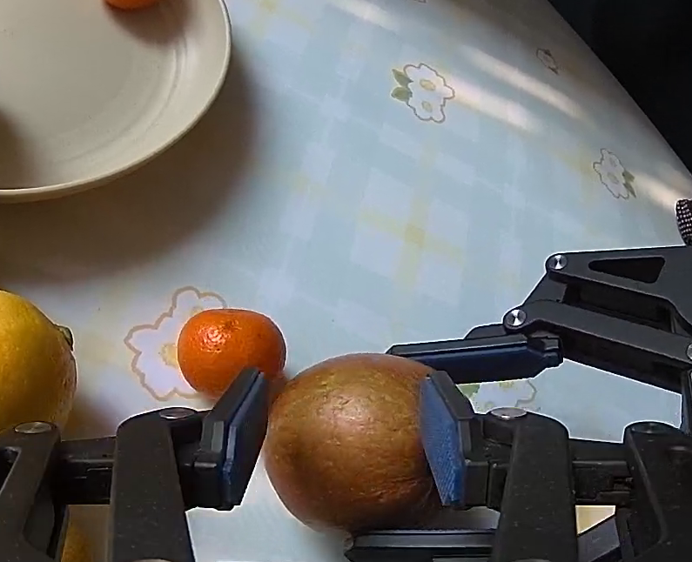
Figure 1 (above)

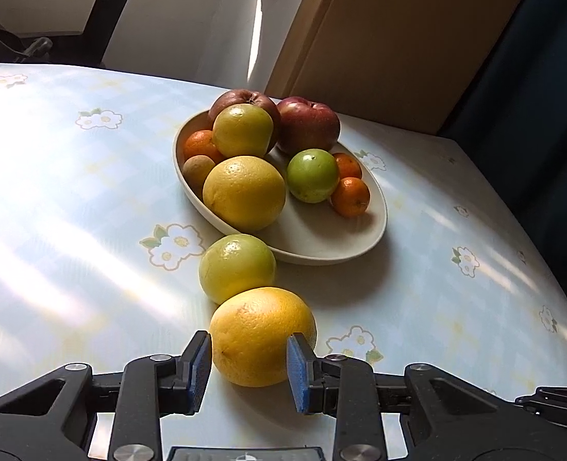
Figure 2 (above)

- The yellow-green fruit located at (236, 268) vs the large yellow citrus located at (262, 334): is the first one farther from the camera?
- yes
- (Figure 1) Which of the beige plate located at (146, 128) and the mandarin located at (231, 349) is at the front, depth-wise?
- the mandarin
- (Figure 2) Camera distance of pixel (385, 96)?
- approximately 22.2 inches
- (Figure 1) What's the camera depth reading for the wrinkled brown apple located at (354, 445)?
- approximately 6.1 inches
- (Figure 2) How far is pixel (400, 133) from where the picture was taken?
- approximately 22.2 inches
